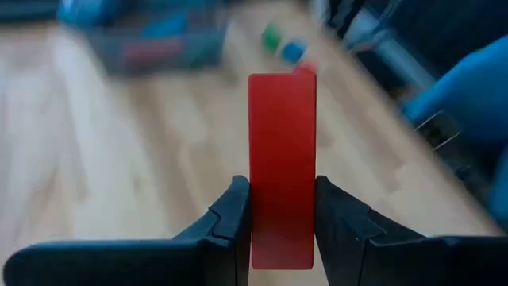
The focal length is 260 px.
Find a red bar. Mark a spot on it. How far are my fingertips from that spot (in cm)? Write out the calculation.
Where the fingertips would meet: pixel (280, 190), depth ≈ 11.0 cm
Red bar: pixel (281, 91), depth ≈ 9.3 cm
Forward = object depth - fingertip depth = 9.3 - 11.0 = -1.7 cm
Right of the fingertips ≈ -0.1 cm
Down from the fingertips ≈ -3.8 cm
Total distance = sqrt(forward^2 + right^2 + down^2) = sqrt((-1.7)^2 + (-0.1)^2 + (-3.8)^2) = 4.2 cm
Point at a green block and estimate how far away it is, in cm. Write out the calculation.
Position in the image: (272, 36)
Edges: (266, 48), (276, 27)
Span in the image = sqrt((276 - 266)^2 + (48 - 27)^2) = 23 px
Physical span ≈ 4.1 cm
Depth = focal length * physical span / span in the image = 260 * 4.1 / 23 = 46.3 cm
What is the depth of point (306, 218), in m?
0.099
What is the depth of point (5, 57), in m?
0.361
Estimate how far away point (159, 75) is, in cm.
39.6
